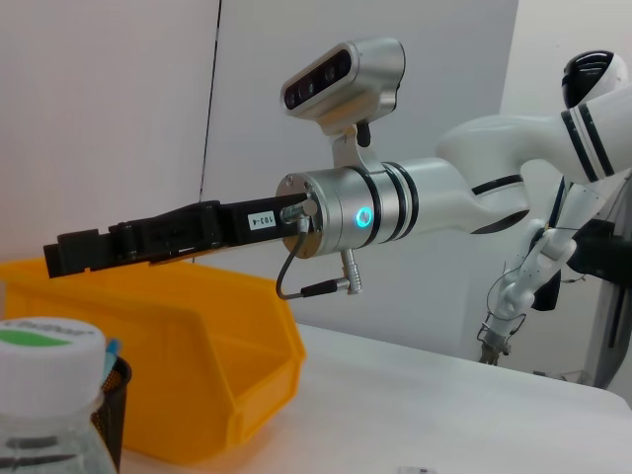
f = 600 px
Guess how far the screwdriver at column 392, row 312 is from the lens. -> I can't tell, because I don't see any screwdriver.
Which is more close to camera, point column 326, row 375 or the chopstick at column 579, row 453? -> I can't tell, because I don't see any chopstick.
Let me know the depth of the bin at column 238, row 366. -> 540 millimetres
